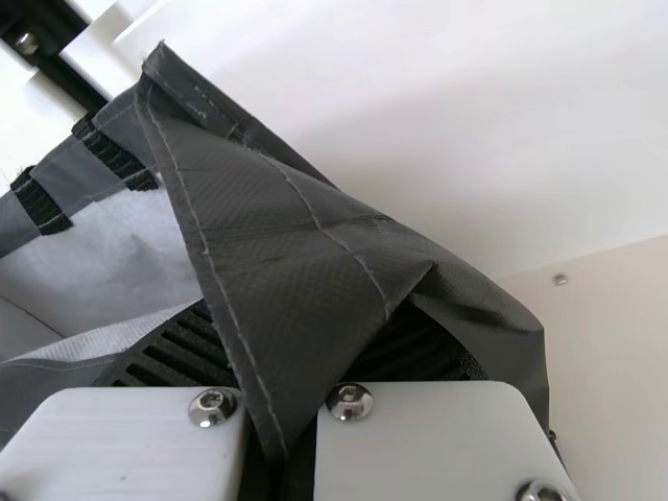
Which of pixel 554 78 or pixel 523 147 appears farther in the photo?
pixel 523 147

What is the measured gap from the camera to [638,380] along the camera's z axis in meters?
0.348

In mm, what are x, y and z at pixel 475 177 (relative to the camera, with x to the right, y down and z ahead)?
(124, -64, 362)

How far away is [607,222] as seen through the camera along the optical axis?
0.394m

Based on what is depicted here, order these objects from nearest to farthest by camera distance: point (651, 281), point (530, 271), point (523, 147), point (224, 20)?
point (224, 20) → point (523, 147) → point (651, 281) → point (530, 271)

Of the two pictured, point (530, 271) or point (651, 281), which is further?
point (530, 271)

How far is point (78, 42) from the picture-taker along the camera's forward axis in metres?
0.279

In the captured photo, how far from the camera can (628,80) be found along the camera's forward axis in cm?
28.8

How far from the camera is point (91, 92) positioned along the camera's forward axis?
0.306m

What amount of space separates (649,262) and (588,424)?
0.564 feet

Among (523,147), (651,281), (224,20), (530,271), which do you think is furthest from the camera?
(530,271)

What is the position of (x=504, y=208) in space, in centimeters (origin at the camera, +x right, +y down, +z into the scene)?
(16.1, -4.0, 38.7)

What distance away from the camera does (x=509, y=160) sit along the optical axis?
34.5 cm

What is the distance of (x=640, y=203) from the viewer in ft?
1.222

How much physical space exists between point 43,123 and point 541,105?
15.45 inches

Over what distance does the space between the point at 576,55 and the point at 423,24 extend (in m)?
0.109

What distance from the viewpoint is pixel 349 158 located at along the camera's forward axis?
0.353m

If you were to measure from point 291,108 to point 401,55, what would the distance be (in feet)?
0.298

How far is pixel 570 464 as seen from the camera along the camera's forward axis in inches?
13.39

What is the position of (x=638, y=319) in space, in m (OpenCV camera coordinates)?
(0.281, 0.065, 0.375)

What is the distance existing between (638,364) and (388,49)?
33.8 centimetres

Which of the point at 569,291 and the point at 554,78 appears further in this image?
the point at 569,291

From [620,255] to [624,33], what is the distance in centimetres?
23.5
